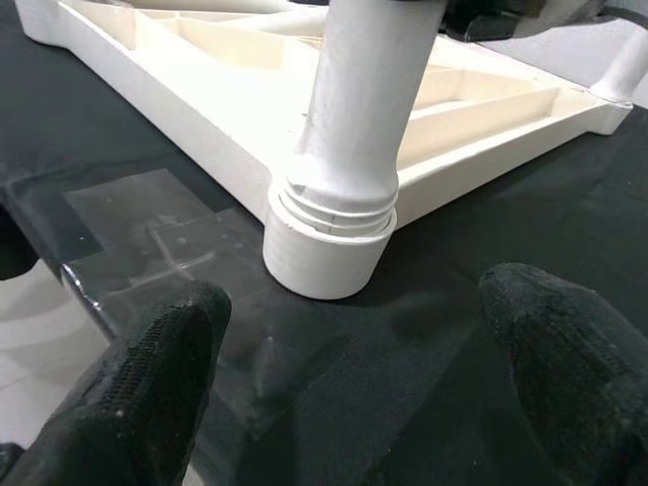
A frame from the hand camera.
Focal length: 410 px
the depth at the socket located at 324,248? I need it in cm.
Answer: about 16.3 cm
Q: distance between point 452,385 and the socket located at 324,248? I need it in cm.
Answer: about 7.4 cm
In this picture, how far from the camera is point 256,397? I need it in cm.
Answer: about 14.3 cm
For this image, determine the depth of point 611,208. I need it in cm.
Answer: about 33.1 cm
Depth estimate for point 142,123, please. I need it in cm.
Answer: about 26.2 cm
